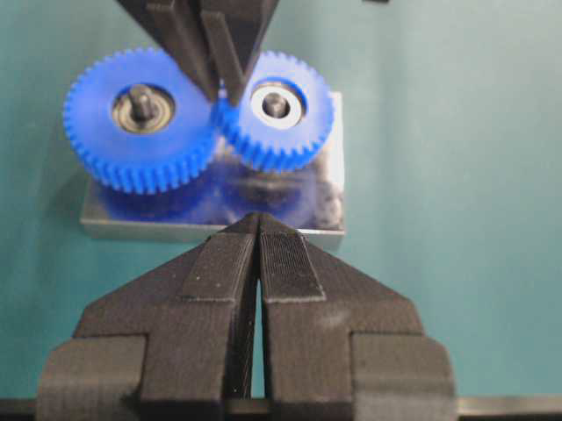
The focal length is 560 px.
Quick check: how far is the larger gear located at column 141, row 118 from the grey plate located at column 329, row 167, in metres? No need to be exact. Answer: 0.11 m
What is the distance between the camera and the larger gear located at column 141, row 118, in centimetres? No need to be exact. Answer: 29 cm
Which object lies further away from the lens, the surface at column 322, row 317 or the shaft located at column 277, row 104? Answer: the shaft located at column 277, row 104
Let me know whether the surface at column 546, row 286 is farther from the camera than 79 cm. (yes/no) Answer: no
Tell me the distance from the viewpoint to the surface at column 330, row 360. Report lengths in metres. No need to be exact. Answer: 0.09 m
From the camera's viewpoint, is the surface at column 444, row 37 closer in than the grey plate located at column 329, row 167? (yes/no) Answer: no
